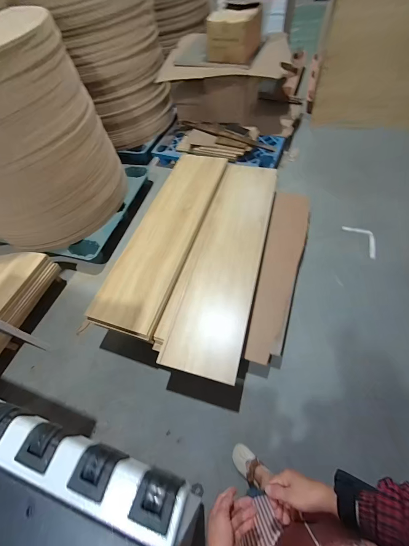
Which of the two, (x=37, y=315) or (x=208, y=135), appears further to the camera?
(x=208, y=135)

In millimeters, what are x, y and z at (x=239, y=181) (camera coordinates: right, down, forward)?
(233, -605, 1609)

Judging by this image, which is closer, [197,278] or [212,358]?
[212,358]

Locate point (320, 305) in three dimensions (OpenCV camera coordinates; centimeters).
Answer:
(66.5, 18.8, 139.2)

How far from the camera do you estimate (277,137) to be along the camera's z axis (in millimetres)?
1933

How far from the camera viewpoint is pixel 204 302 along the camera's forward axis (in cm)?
123.4

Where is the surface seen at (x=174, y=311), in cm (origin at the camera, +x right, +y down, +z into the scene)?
(-15.3, 19.3, 122.7)

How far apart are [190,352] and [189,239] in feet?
2.063

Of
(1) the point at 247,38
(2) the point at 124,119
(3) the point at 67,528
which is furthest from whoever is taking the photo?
(2) the point at 124,119

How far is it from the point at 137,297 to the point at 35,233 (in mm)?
843

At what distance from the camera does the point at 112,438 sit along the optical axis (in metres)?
1.153

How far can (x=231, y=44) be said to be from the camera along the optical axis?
1.537 metres

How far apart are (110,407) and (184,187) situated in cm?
139.3

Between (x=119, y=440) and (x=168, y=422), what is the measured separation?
9.47 inches

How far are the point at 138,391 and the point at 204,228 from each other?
0.951 meters

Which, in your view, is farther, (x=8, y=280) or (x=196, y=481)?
(x=8, y=280)

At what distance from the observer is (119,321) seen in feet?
3.923

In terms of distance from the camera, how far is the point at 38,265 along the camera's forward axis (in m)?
1.398

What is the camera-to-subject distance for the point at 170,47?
199.7 cm

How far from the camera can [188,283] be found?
1.299 m

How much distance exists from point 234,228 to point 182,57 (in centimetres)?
143.4

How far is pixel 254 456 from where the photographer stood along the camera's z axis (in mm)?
1037

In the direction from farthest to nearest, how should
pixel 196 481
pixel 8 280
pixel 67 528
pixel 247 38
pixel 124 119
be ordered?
pixel 124 119 → pixel 247 38 → pixel 8 280 → pixel 196 481 → pixel 67 528
